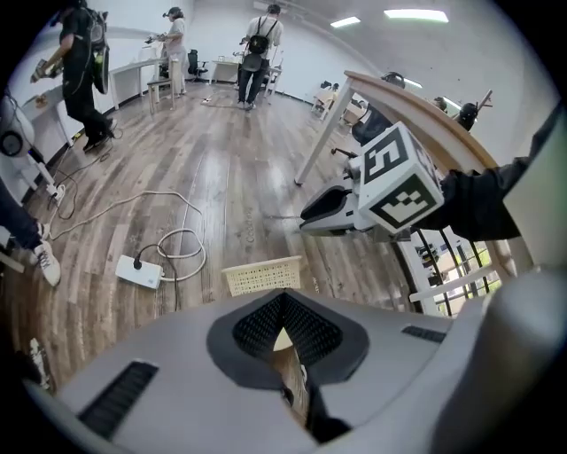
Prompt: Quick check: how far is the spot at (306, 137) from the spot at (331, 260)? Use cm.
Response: 166.3 cm

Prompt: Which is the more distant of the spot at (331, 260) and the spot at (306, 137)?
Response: The spot at (306, 137)

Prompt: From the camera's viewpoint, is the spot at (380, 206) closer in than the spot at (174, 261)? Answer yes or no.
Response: Yes

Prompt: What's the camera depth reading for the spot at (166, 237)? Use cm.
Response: 49.8 cm

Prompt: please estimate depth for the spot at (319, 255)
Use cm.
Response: 72.9 cm

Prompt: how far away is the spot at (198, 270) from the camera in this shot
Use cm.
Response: 48.7 cm

